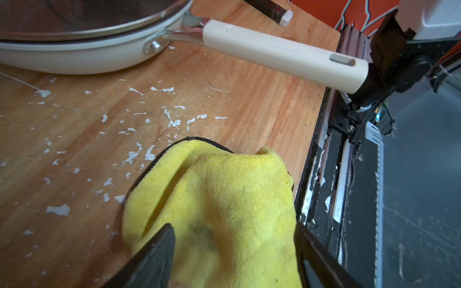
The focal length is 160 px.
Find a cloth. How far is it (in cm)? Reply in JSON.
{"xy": [221, 194], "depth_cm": 15.0}
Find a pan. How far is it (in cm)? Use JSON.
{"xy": [68, 36], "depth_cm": 14.9}
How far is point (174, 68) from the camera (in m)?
0.268
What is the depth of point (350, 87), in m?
0.150
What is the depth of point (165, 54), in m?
0.275
